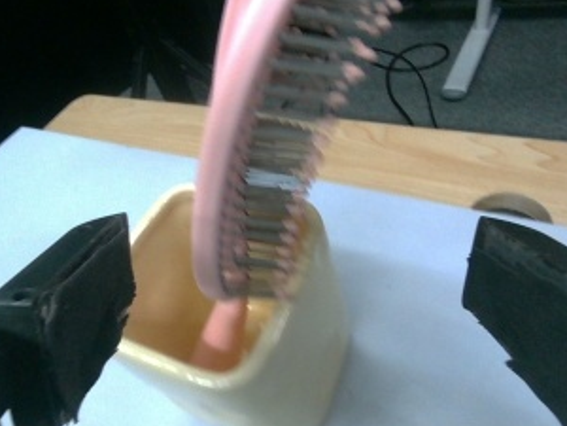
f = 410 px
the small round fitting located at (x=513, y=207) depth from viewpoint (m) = 0.29
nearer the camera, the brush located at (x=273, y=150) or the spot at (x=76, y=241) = spot at (x=76, y=241)
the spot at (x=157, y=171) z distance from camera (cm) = 38
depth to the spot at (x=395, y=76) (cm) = 143
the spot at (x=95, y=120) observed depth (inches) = 20
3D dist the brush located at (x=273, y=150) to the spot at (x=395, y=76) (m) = 1.44
